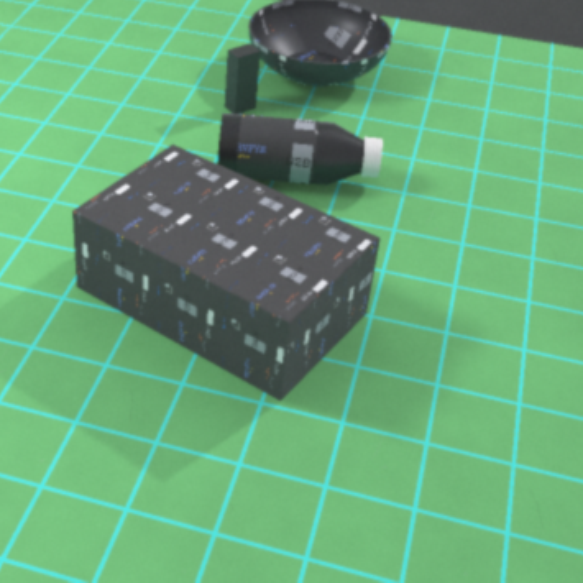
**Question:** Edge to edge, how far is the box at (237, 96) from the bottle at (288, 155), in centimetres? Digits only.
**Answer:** 6.1

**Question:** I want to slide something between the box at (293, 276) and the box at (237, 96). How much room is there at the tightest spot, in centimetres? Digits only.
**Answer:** 15.9

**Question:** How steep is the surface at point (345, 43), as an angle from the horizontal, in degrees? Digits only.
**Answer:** 38

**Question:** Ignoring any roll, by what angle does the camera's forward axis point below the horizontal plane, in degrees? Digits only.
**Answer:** 40

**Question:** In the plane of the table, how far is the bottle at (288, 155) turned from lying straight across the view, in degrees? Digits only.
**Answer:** 2

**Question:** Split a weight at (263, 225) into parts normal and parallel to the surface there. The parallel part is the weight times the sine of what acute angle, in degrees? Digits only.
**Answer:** 0

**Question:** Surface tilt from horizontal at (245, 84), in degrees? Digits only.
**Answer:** 90

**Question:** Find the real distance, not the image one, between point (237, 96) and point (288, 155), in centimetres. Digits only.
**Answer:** 11.9

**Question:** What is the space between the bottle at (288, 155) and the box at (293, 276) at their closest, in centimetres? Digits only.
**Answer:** 5.4

